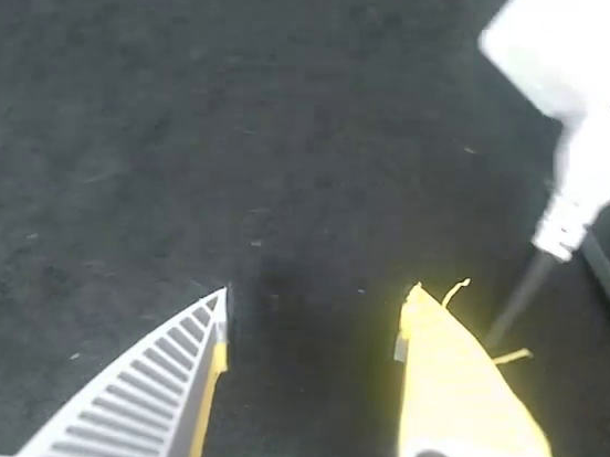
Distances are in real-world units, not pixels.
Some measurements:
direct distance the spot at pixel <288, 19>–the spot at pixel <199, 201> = 54 millimetres
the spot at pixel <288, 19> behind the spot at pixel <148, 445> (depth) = 56 millimetres
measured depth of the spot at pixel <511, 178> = 145 millimetres
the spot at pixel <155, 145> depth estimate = 133 millimetres
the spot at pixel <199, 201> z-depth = 136 millimetres
